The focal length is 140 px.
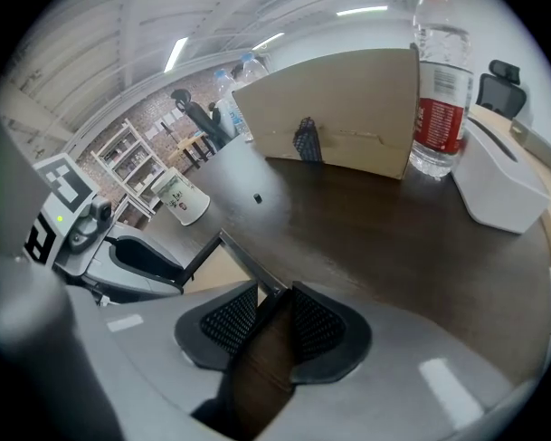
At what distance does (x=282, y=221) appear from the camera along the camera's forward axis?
0.503ft

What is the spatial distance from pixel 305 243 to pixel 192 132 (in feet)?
12.789

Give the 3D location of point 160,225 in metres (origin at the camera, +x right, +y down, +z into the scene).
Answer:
(-0.281, 0.012, 0.277)

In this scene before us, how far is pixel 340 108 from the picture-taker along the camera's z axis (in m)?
0.106

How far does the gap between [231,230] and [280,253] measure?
0.080 meters

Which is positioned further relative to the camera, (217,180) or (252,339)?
(217,180)

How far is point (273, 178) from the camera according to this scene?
207 mm

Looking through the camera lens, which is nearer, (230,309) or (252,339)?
(230,309)

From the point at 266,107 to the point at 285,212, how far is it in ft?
0.497

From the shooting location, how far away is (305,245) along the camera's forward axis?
0.413ft

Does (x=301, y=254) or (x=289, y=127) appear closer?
(x=301, y=254)

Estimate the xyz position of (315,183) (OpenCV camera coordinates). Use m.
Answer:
(0.051, -0.048, 0.168)

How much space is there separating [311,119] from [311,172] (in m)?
0.071

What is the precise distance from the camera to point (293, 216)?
151mm

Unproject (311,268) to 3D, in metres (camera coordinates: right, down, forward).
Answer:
(0.031, 0.041, 0.112)

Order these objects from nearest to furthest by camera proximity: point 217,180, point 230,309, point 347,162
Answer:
point 230,309 → point 347,162 → point 217,180

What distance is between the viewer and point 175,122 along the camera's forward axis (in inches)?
92.71

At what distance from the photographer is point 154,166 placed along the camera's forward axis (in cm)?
225.8

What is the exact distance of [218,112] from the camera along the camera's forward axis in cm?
89.7

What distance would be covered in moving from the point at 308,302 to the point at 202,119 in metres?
1.346

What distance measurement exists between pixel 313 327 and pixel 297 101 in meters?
0.212

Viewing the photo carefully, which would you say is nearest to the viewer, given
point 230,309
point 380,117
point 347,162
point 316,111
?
point 230,309

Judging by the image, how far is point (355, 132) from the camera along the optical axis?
11.7cm
